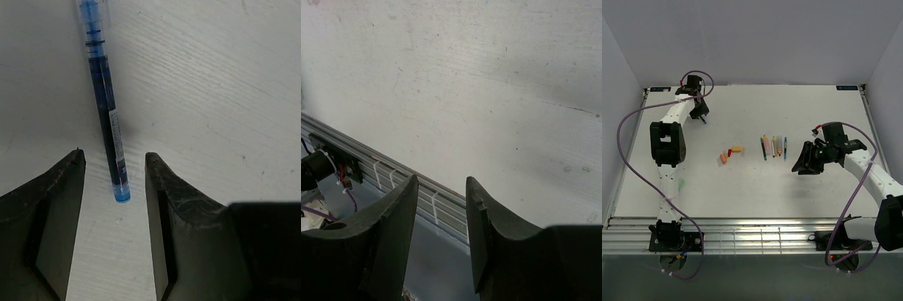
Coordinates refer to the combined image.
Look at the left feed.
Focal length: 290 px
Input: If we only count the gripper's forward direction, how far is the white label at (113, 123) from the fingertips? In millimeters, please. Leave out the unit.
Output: 20
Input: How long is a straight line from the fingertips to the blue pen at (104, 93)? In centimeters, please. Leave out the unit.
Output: 3.4
